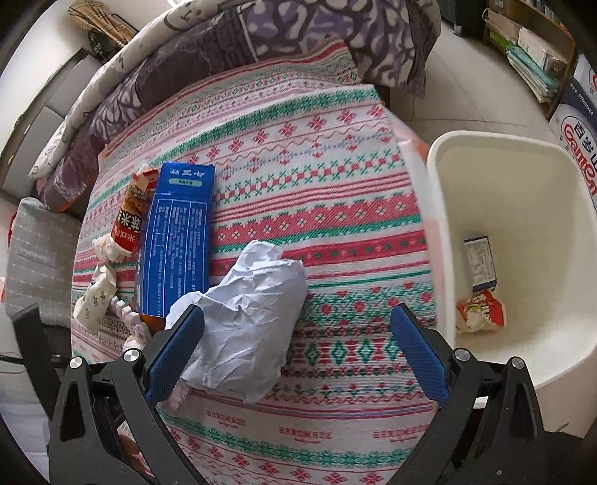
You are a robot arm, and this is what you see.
real distance the surface at (326, 150) to the surface at (229, 381): 7.2 in
camera depth of the surface at (337, 226): 6.4 in
estimated depth of the surface at (229, 381): 4.1 in
the surface at (326, 150) depth: 7.3 in
nearer the camera, the surface at (364, 369) or the surface at (176, 124): The surface at (364, 369)
